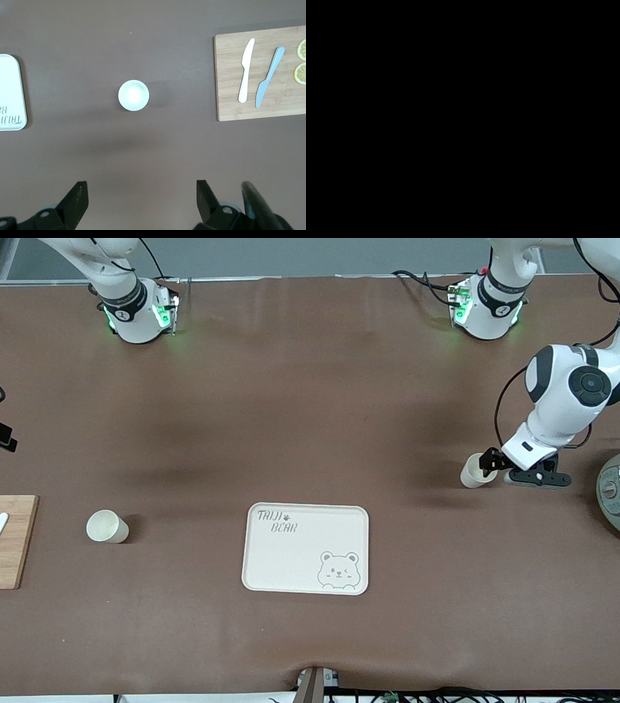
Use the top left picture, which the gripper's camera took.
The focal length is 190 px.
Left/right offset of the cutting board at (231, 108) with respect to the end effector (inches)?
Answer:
right by 9.3
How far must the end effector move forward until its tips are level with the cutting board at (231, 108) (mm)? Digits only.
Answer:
366
